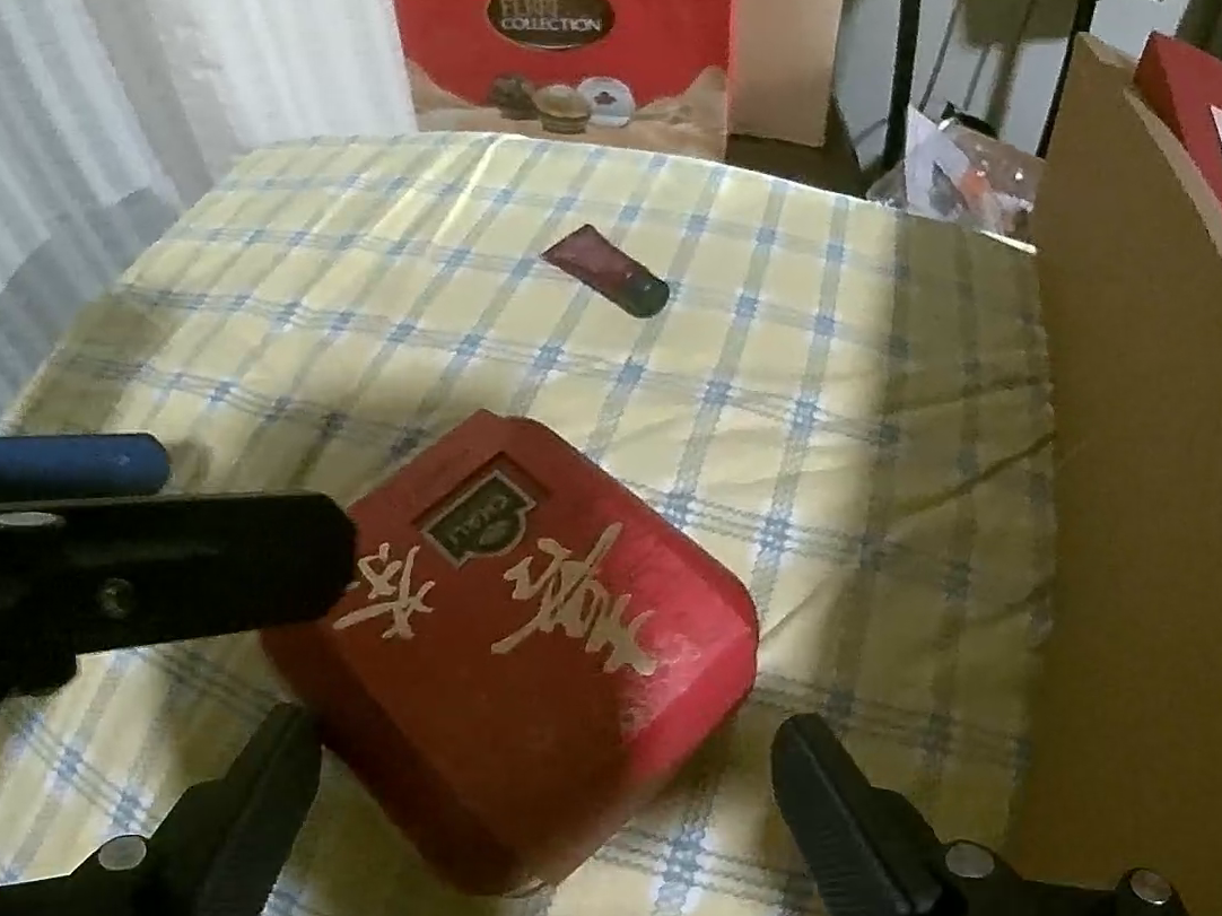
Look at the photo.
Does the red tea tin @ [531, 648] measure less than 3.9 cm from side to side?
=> nope
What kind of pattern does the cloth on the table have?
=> Blue checks on pale yellow
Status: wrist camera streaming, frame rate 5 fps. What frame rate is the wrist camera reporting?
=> The wrist camera is reporting 5 fps.
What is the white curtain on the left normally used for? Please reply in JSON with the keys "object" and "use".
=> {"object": "white curtain", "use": "covering a window to block light and give privacy"}
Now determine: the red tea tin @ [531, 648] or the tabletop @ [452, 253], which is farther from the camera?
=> tabletop
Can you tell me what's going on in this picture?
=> A black gripper is positioned around a red container with gold-coloured writing above a cloth-covered table, with a small dark red object farther back and boxes around the edges.
